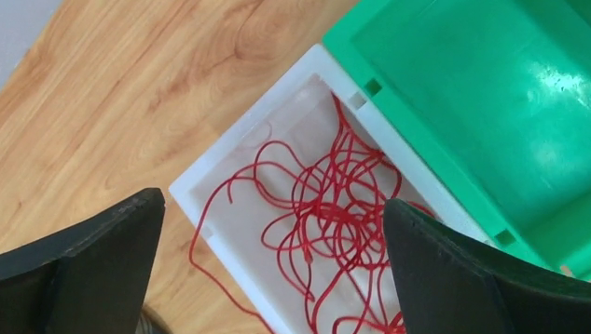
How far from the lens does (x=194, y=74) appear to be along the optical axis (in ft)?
0.996

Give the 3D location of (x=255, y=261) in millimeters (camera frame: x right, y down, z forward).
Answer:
(-23, 55, 233)

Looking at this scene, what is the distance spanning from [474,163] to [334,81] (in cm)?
11.4

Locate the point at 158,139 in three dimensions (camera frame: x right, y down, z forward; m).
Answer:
(-0.112, -0.023, 0.321)

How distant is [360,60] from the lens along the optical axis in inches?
7.43

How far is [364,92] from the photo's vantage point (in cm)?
19.1

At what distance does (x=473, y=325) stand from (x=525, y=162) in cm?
19.2

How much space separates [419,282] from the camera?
11.2cm

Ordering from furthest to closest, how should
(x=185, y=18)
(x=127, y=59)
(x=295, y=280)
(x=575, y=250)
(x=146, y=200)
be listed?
(x=127, y=59) > (x=185, y=18) > (x=295, y=280) > (x=575, y=250) > (x=146, y=200)

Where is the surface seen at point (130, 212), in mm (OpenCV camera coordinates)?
(-49, 13, 117)

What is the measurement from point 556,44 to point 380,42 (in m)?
0.097

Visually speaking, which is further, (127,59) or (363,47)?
(127,59)

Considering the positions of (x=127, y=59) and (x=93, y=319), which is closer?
(x=93, y=319)

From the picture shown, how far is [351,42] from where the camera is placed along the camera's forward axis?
191 mm

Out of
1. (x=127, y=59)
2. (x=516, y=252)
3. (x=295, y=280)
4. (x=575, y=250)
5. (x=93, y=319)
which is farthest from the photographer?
(x=127, y=59)

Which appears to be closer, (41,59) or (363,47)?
(363,47)

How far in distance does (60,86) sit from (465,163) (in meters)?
0.336

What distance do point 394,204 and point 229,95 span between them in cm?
19.3

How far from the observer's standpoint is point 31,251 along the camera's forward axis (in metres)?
0.084

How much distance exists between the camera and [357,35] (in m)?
0.192

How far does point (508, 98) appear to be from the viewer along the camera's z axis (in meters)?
0.242

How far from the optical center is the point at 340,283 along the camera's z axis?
0.880 feet

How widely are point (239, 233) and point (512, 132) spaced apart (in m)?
0.173
